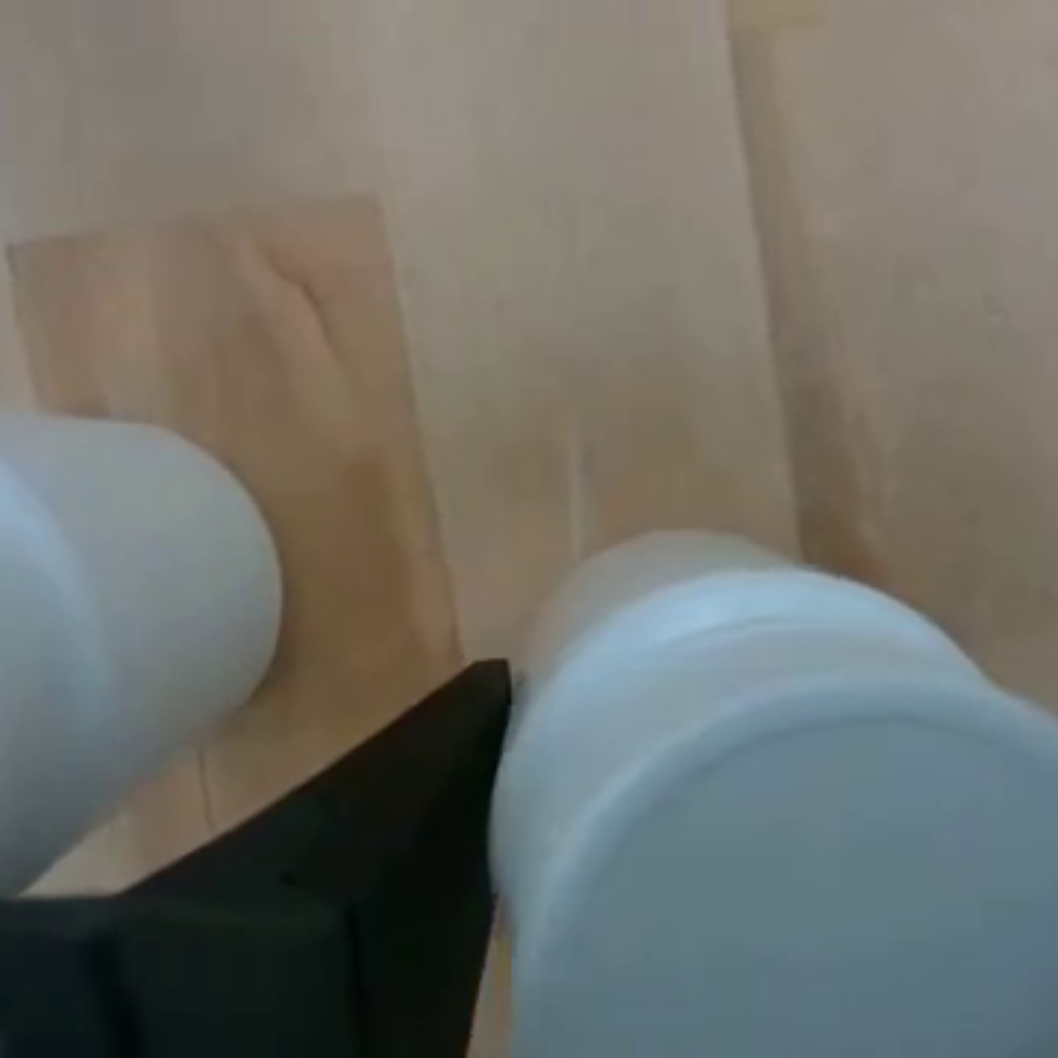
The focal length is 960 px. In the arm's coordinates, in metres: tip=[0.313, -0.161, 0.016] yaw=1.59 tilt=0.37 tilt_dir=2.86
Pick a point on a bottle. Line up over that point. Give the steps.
Bottle: at (844, 794)
Going straight down, the gripper lands at: (703, 710)
Offset right in the picture ≈ -0.003 m
Offset up in the picture ≈ 0.005 m (measured in the arm's xy plane; from this camera angle, the point appears below the landing spot)
Picture right, in the arm's axes = (cos(yaw), sin(yaw)) = (cos(1.59), sin(1.59)) = (-0.019, 1.000)
Picture up, in the arm's axes = (-sin(yaw), cos(yaw)) = (-1.000, -0.019)
Move = offset right × picture right + offset up × picture up = -0.003 × (-0.019, 1.000) + 0.005 × (-1.000, -0.019) = (-0.005, -0.003) m
Target = tip + move = (0.313, -0.161) + (-0.005, -0.003) = (0.308, -0.164) m
Distance to move = √((-0.005)² + (-0.003)²) = 0.006 m
Lined up before the move (within 0.02 m)? 0.006 < 0.02, so yes
